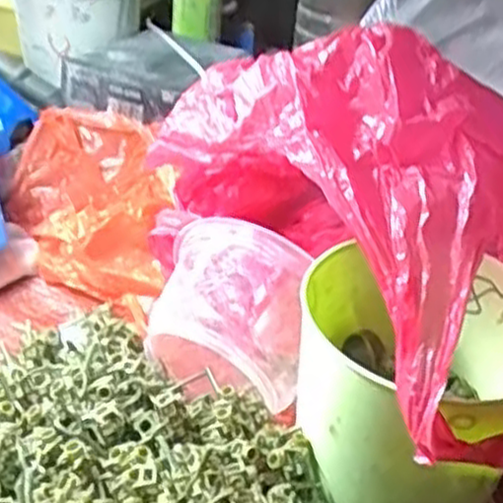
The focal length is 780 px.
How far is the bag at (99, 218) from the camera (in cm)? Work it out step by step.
Opposite edges: (141, 123), (141, 330)
Real span ≈ 14.9 cm
Span in the image = 330 − 123 = 207 px
Depth = focal length × real span ÷ span in the image = 780 × 14.9 ÷ 207 = 56.1 cm
